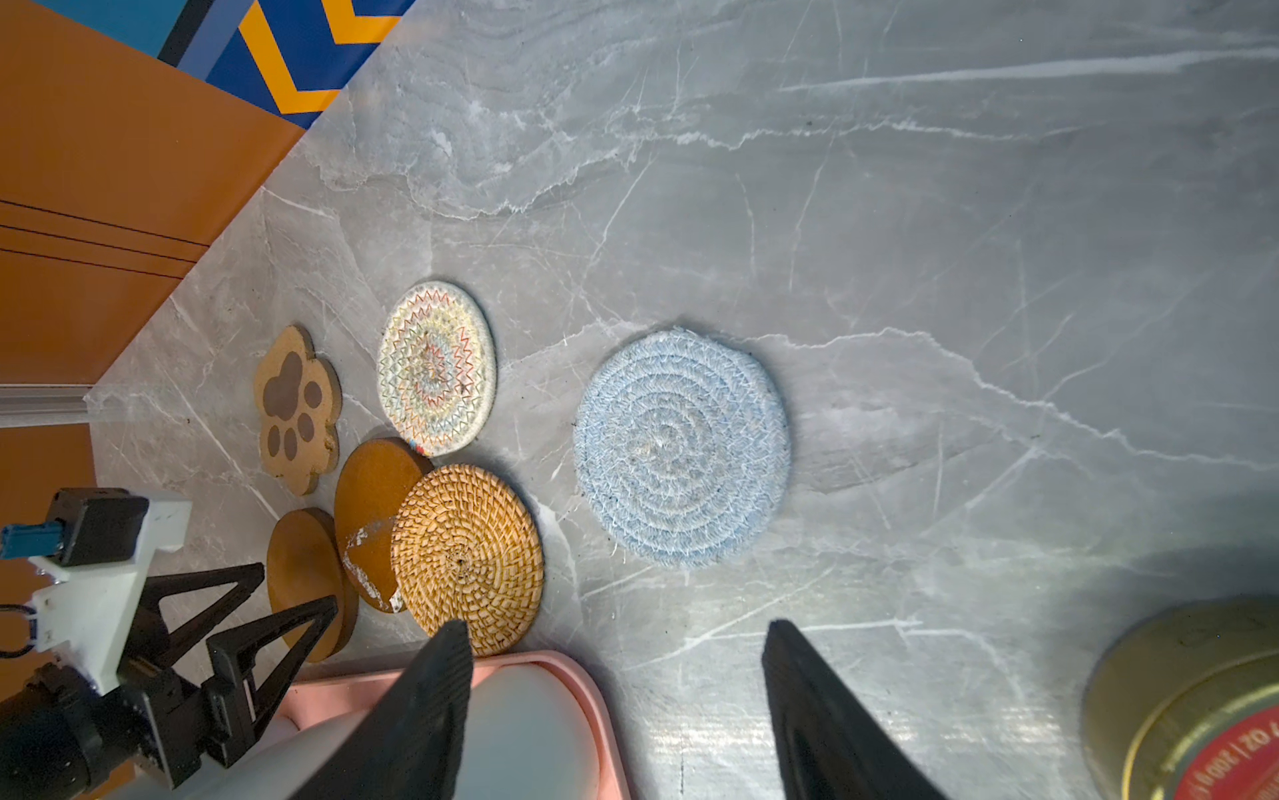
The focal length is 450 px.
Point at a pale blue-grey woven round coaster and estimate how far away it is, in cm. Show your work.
Location: (681, 440)
Opposite edges: (641, 554), (722, 345)
Size in the image = √((722 - 641)² + (554 - 345)²) = 224 px
Physical size ≈ 10.3 cm
Distance = focal length · physical size / size in the image = 450 · 10.3 / 224 = 20.7 cm
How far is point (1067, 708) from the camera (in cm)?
15.2
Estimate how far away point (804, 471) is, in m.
0.19
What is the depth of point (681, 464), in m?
0.21
